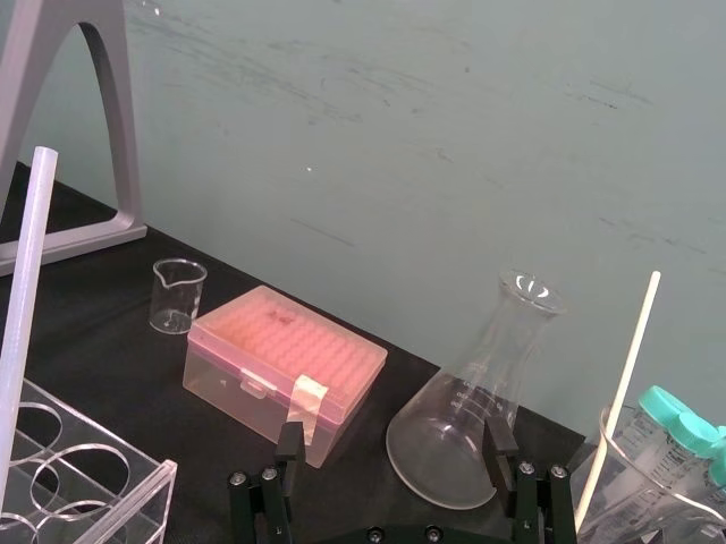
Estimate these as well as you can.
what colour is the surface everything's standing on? black
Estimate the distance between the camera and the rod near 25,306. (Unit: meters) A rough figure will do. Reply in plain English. Looking through the camera, the rod near 25,306 is about 0.15 metres away.
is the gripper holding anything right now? no, it looks empty
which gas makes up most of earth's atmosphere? nitrogen
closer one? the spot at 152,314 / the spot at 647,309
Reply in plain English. Between the spot at 647,309 and the spot at 152,314, the nearer to the camera turns out to be the spot at 647,309.
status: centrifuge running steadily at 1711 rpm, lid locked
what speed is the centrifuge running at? 1711 rpm
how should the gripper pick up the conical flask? grip it gently around the neck and keep it upright, since it looks like breakable glass.
